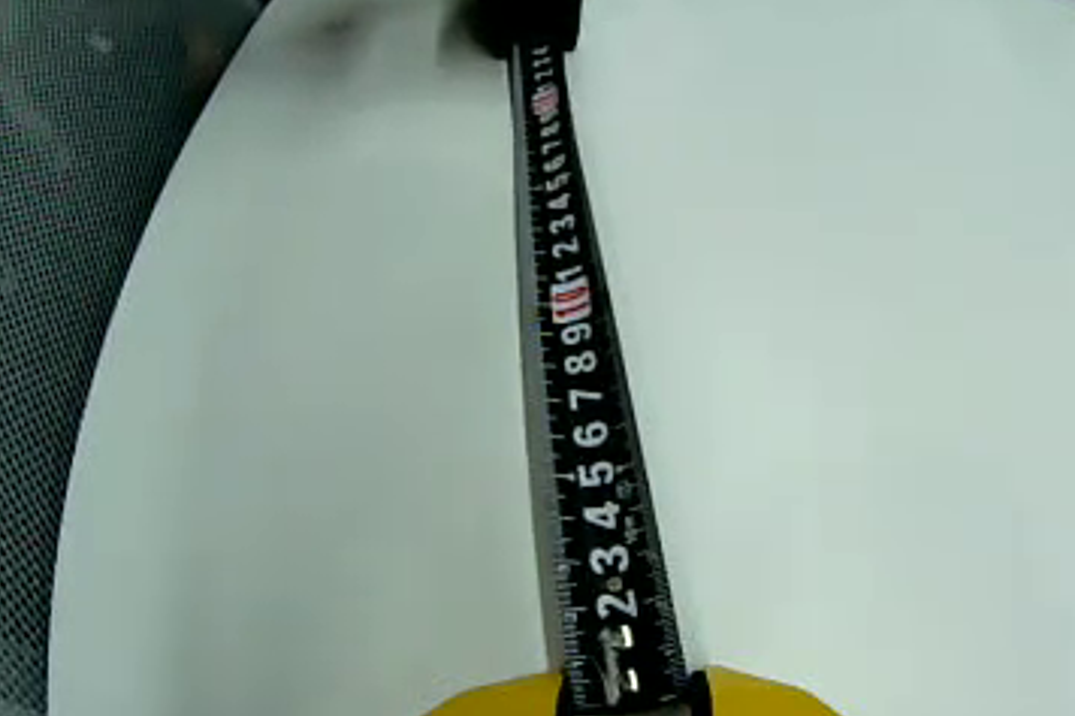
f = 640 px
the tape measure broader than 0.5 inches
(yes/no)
yes
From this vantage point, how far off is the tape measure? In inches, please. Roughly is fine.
4 inches
